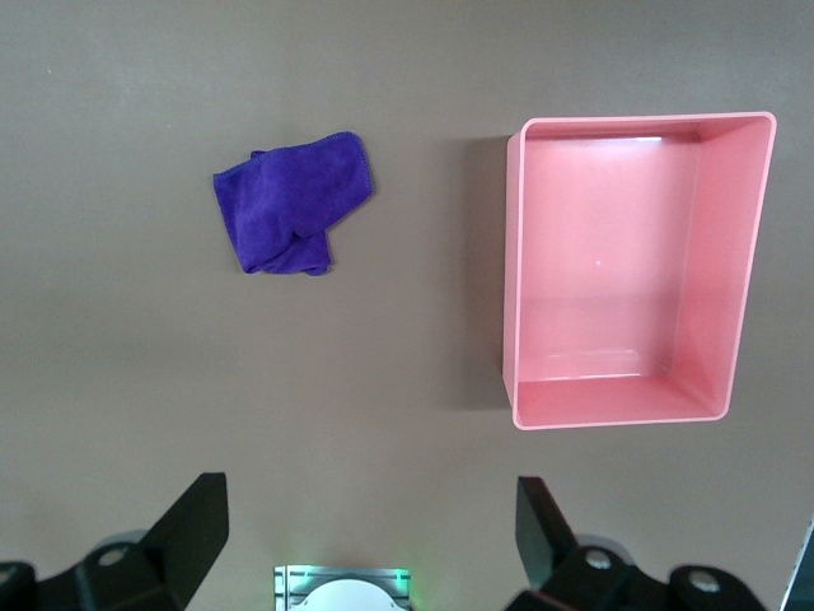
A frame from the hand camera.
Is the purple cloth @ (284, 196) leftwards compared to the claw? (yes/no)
Yes.
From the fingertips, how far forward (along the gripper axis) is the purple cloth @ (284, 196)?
0.378 metres.
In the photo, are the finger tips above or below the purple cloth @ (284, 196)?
Below.
